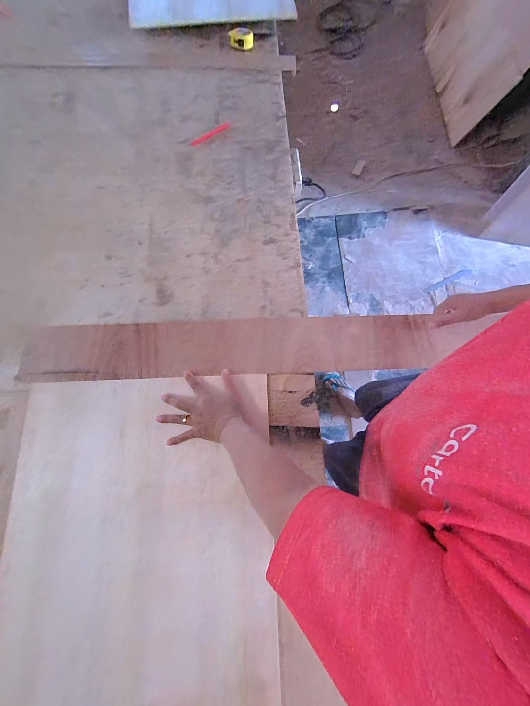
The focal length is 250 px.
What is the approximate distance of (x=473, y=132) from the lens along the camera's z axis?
1558mm

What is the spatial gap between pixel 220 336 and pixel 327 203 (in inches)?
56.88

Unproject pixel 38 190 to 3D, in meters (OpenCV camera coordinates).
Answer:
(-0.644, -0.463, 0.709)

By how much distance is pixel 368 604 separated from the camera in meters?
0.159

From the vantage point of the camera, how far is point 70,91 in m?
0.814

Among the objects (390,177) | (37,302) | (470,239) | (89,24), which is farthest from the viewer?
(390,177)

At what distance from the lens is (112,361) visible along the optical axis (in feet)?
1.944

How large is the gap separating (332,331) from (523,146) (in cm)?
207.5

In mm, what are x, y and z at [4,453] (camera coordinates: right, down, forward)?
(-588, 228, 564)

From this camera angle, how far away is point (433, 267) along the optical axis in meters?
1.497

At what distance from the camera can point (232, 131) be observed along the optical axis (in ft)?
2.496

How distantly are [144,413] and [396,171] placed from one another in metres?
2.081

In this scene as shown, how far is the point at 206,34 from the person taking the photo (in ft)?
2.660

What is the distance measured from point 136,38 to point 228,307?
99.5 cm

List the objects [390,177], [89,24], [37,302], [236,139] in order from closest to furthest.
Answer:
1. [37,302]
2. [236,139]
3. [89,24]
4. [390,177]

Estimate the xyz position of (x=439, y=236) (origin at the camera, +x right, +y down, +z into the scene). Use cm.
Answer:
(106.7, -71.2, 152.8)

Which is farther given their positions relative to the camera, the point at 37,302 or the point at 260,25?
the point at 260,25

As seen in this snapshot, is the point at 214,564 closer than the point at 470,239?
Yes

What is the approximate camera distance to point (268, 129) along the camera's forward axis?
77.1 cm

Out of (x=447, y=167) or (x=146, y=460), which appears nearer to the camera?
(x=146, y=460)

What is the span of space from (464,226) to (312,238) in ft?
3.038

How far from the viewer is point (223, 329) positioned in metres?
0.621

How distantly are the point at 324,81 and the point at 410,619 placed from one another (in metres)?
2.838
